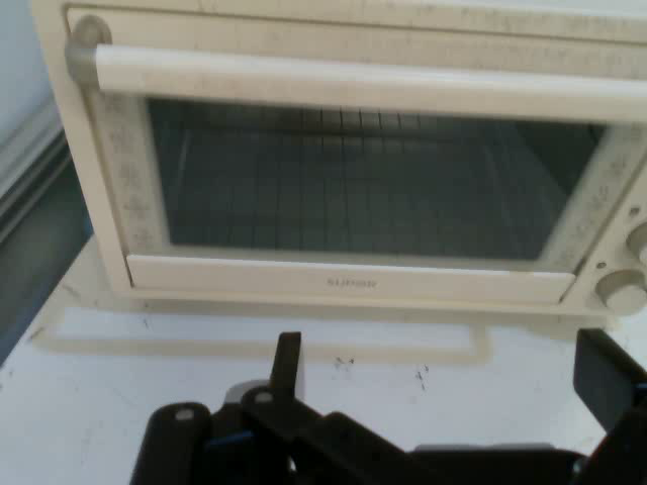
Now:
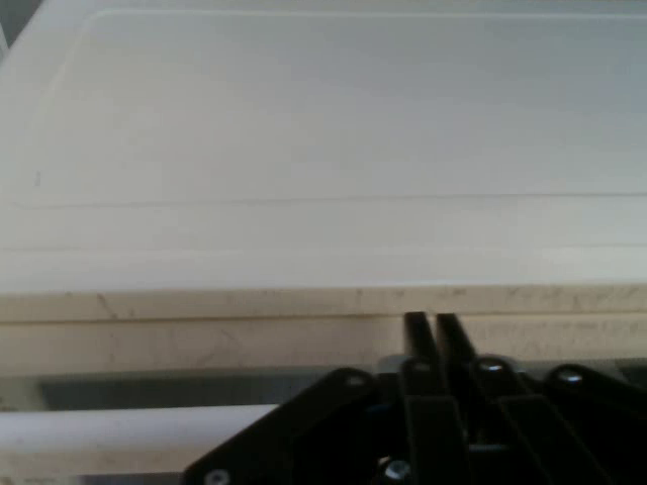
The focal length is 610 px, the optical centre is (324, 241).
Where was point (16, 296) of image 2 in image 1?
out of view
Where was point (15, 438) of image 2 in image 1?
[148, 60]
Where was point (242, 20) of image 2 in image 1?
out of view
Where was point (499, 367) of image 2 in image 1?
on the gripper
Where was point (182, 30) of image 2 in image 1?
out of view
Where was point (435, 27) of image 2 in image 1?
out of view
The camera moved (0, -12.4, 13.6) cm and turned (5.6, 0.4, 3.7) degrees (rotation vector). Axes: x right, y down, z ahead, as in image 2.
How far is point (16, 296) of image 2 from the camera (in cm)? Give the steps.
In image 1: out of view, so can't triangulate
Depth by eye ≈ 22.7 cm
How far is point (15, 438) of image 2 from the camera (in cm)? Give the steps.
In image 1: (148, 60)
Lens distortion: small
Corrected for the turn = (148, 60) rotated by (-5.6, -0.4, -3.7) degrees = (138, 134)
Disparity in y = 134 - 438 = -304 px
Pixels from centre = 134 - 241 = -107 px
Depth = (focal length × move down - pixels from centre × move ahead) / disparity = (610 × (-12.4) - (-107) × 13.6) / (-304) = (-7564 - (-1455.2)) / (-304) = -6108.8 / (-304) = 20.1 cm
